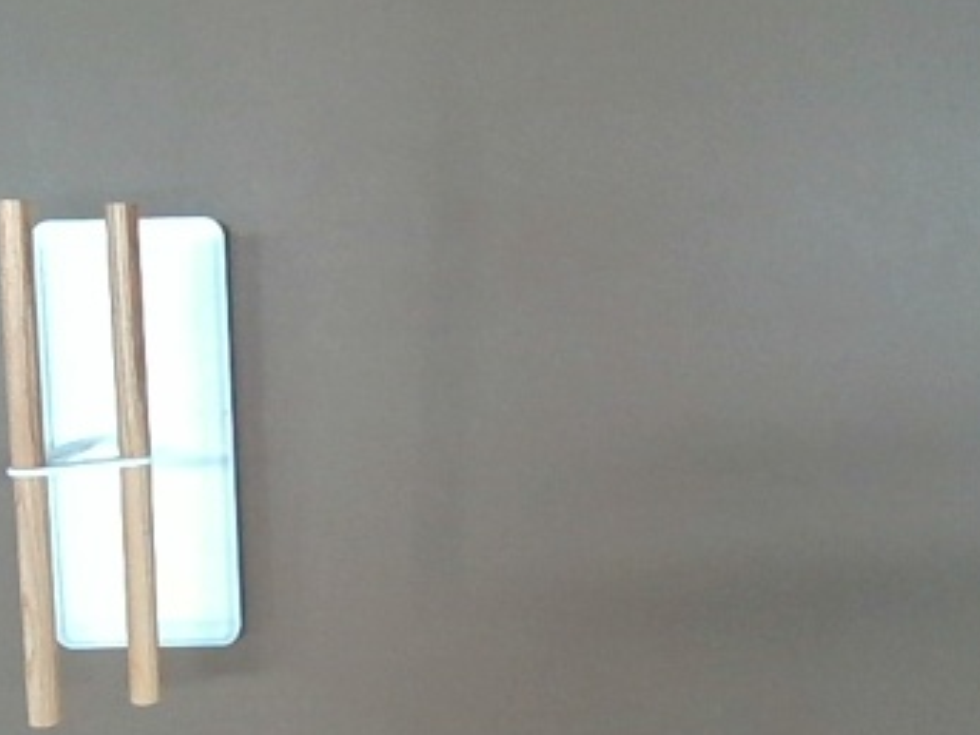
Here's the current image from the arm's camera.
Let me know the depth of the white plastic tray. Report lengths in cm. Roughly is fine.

Around 60 cm.

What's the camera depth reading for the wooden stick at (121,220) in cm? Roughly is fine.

Estimated at 51 cm.

